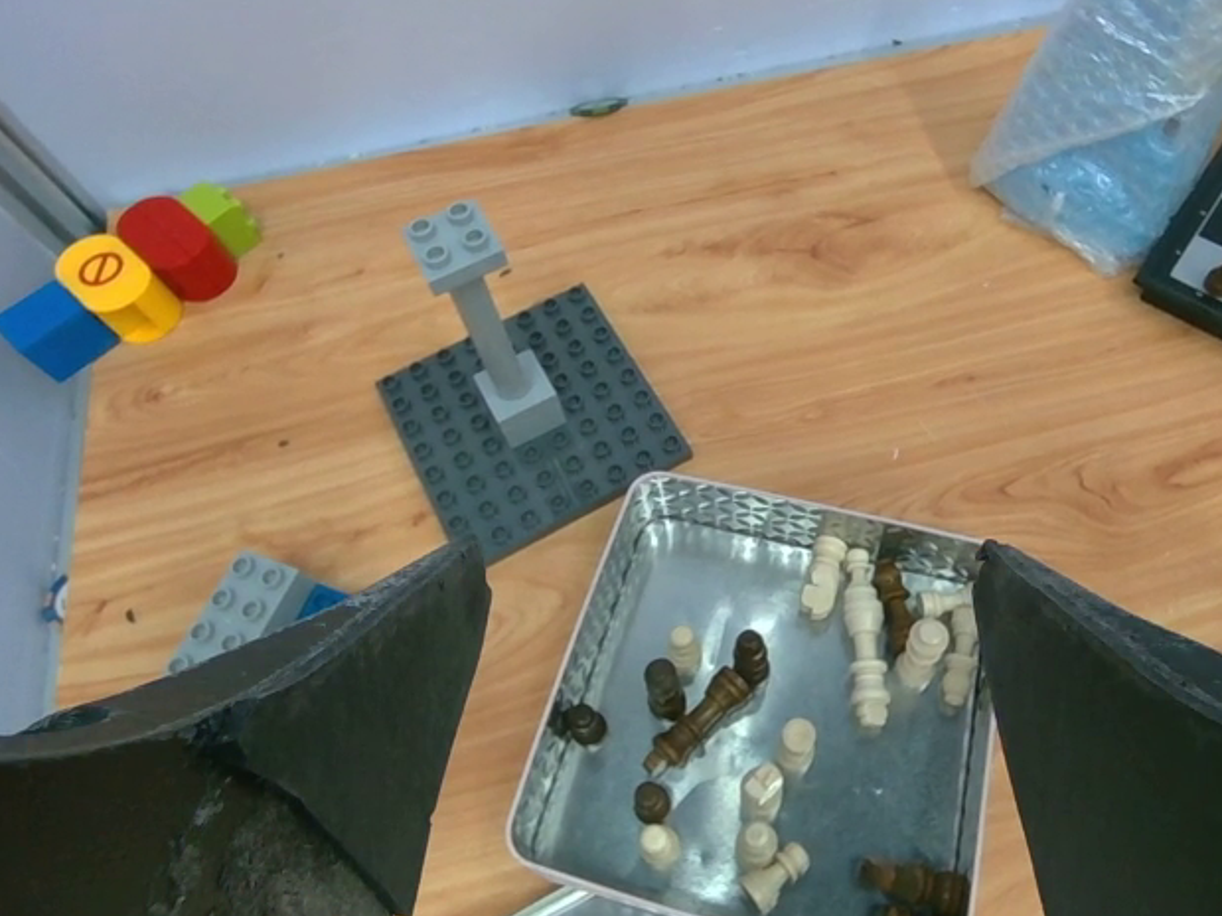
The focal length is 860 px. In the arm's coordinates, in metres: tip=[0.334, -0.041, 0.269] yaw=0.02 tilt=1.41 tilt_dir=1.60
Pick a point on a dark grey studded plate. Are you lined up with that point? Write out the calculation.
Dark grey studded plate: pixel (504, 492)
Where the gripper would land if lowered vertically: (762, 773)
Offset right in the image ≈ -0.129 m
Offset up in the image ≈ 0.141 m
Image right, in the arm's axes = (cos(yaw), sin(yaw)) = (cos(0.02), sin(0.02)) = (1.000, 0.020)
Image up, in the arm's axes = (-sin(yaw), cos(yaw)) = (-0.020, 1.000)
Move = offset right × image right + offset up × image up = -0.129 × (1.000, 0.020) + 0.141 × (-0.020, 1.000) = (-0.132, 0.138) m
Target = tip + move = (0.334, -0.041) + (-0.132, 0.138) = (0.202, 0.097) m
Distance to move = √((-0.132)² + 0.138²) = 0.191 m
Lined up (within 0.02 m)? 0.191 ≥ 0.02, so no
